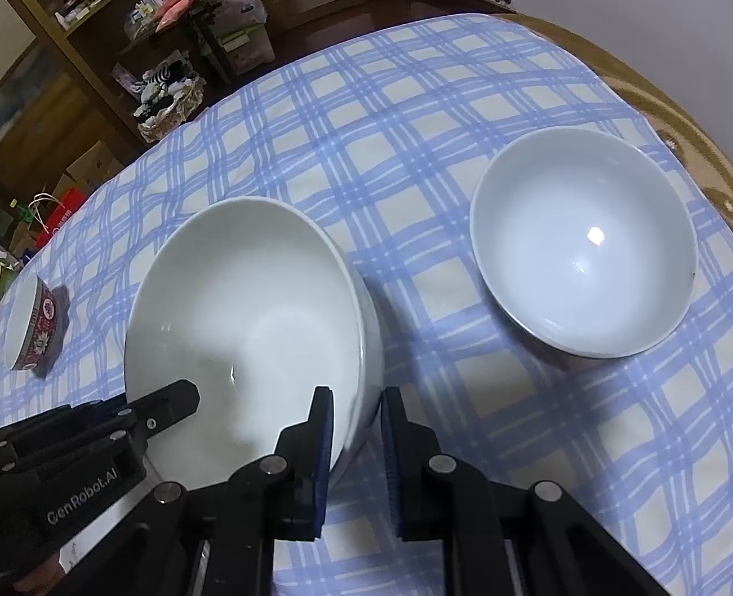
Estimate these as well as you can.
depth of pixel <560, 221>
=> That's 16.9 cm.
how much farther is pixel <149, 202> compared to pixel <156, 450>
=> 15.0 cm behind.
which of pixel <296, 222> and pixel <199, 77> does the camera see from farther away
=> Pixel <199, 77>, by depth.
